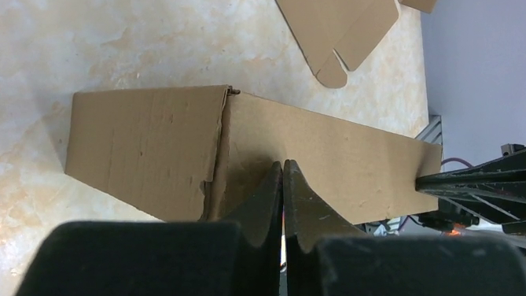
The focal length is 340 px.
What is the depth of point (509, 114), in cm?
74.7
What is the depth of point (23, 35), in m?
0.227
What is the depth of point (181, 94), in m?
0.152
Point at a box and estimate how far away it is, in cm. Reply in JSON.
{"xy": [174, 148], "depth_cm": 15.0}
